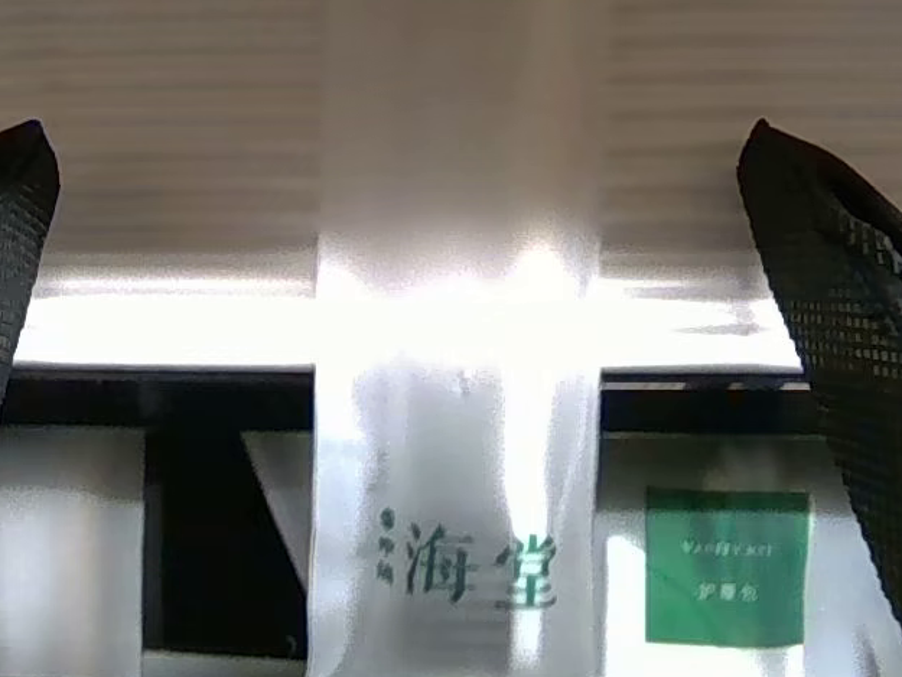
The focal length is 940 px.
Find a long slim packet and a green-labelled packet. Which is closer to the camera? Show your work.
Long slim packet: pixel (458, 254), depth ≈ 12.0 cm
Green-labelled packet: pixel (725, 566), depth ≈ 16.9 cm
Comparison: 12.0 < 16.9
Closer: long slim packet
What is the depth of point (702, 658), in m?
0.168
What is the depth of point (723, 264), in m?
0.128
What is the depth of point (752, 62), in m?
0.129
